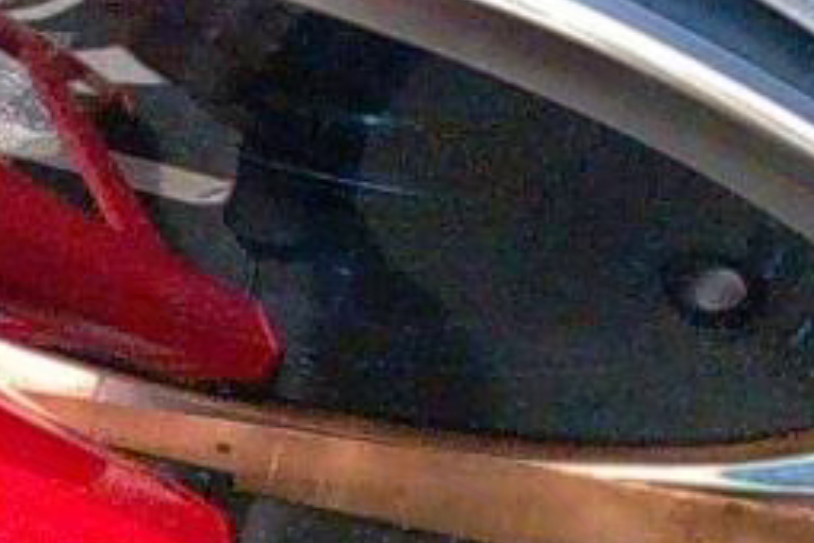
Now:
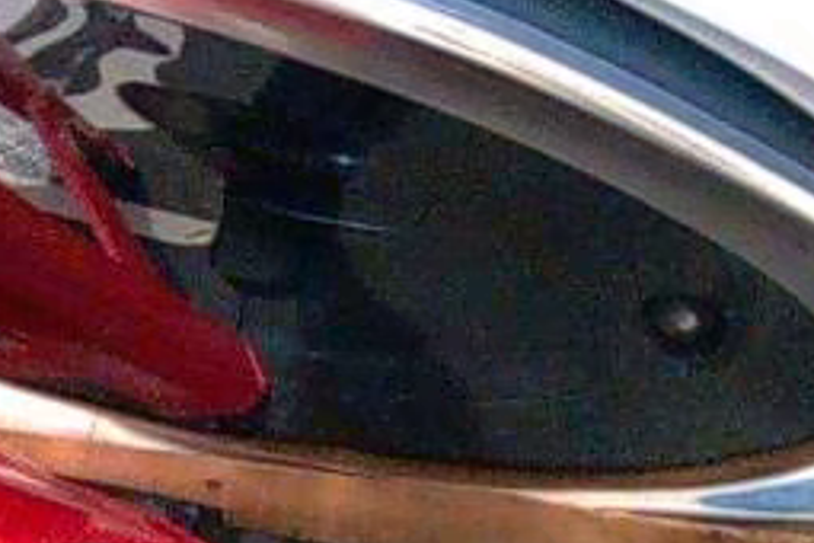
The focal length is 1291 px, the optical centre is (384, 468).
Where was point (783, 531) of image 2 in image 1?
[802, 506]
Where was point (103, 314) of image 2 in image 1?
[119, 276]
